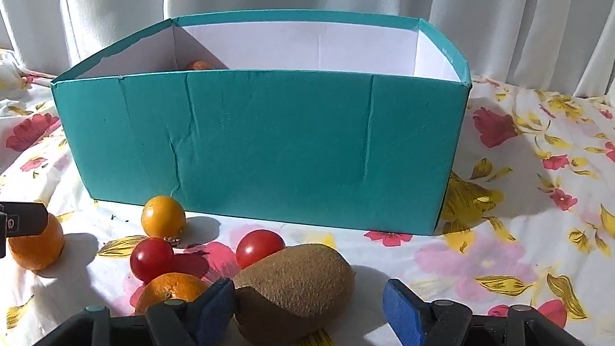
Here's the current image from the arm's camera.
Operator: Would recording the width of the teal box @ (264, 145) in place of the width of the kiwi overestimate or underestimate the true width of the kiwi?
Robot: Overestimate.
Operator: If the kiwi were set centered on the teal box @ (264, 145), would some of the teal box @ (264, 145) still show around it when seen from above?
Robot: Yes.
